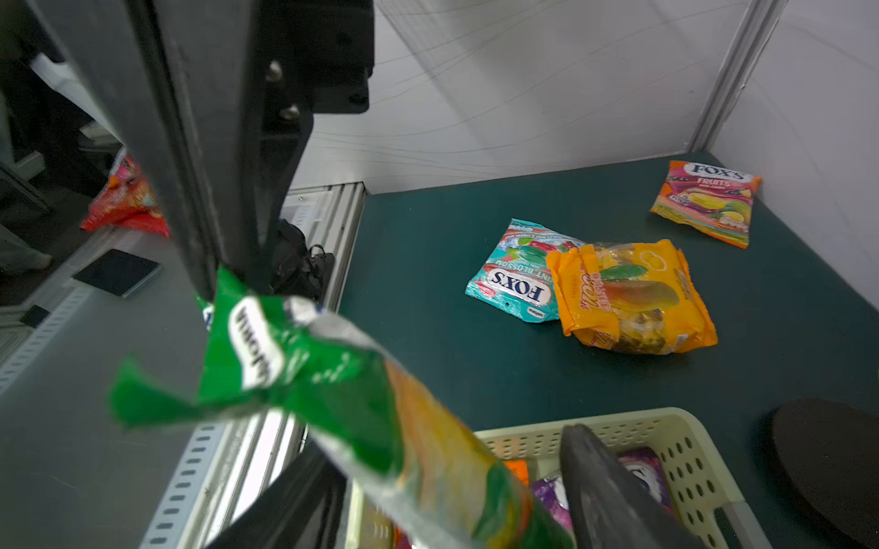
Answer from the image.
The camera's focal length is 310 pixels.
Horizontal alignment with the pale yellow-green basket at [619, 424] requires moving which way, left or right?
right
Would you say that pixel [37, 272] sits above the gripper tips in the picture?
yep
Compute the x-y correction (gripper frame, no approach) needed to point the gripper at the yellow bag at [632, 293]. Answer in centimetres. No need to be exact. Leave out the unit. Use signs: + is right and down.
(23, 11)
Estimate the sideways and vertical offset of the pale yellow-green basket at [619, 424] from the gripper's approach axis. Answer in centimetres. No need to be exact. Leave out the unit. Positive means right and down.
(15, 15)
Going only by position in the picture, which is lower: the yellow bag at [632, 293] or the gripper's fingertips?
the gripper's fingertips
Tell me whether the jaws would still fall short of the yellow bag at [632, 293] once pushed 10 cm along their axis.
yep
